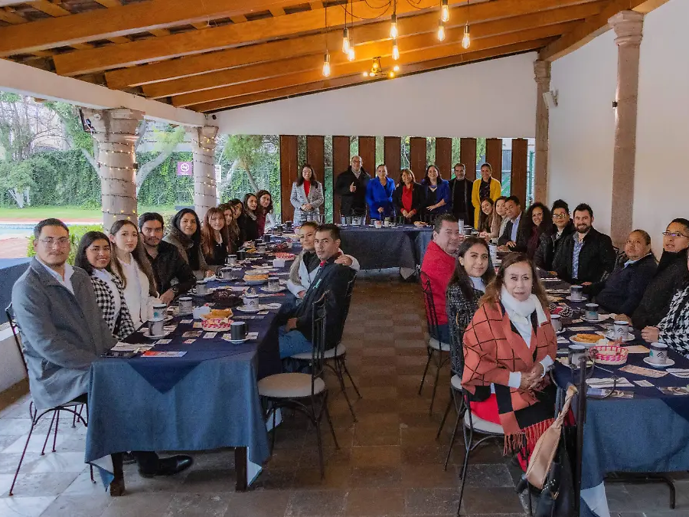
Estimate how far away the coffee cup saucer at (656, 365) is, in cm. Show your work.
Opposite edges: (643, 360), (674, 363)
Actual size ≈ 15.6 cm
Apparent size = √((674 − 643)² + (363 − 360)²) = 31 px
Focal length ≈ 640 px
Depth = focal length × actual size ÷ apparent size = 640 × 15.6 ÷ 31 = 322.1 cm
